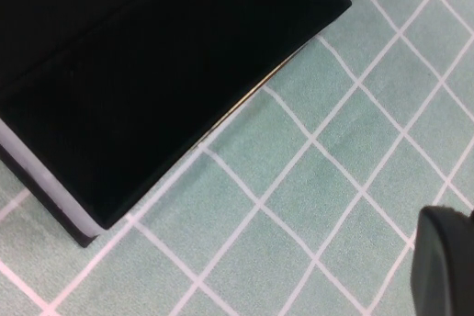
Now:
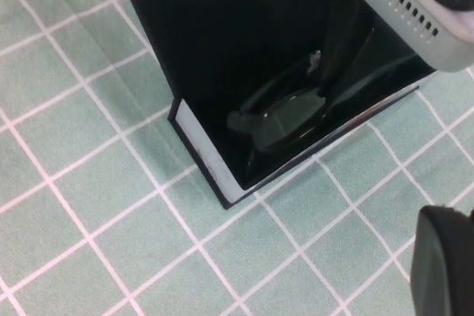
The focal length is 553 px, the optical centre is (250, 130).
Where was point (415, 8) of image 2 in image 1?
moved
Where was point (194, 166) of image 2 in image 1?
[24, 193]
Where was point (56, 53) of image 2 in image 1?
out of view
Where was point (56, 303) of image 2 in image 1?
out of view
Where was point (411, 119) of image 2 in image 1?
[317, 75]
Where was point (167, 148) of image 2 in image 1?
out of view
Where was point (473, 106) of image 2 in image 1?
[384, 47]
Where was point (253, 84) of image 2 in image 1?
[99, 61]
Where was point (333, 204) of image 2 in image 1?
[234, 206]
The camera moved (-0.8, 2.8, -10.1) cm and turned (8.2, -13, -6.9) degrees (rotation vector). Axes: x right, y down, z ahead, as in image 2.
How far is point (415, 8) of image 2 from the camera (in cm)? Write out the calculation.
Match in image 1: it moved, so can't triangulate
Depth by eye ~ 17.6 cm
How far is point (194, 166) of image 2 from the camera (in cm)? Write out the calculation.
Match in image 1: (24, 193)
Lens distortion: small
With the camera's turn undone = (24, 193) rotated by (-8.2, 13, 6.9) degrees = (146, 249)
Parallax in y = 249 - 166 = 83 px
Pixels from centre = 249 - 130 = 119 px
Depth = (focal length * move down - pixels from centre * move ahead) / parallax = (553 * 2.8 - 119 * (-10.1)) / 83 = (1548.4 - (-1201.9)) / 83 = 2750.3 / 83 = 33.1 cm
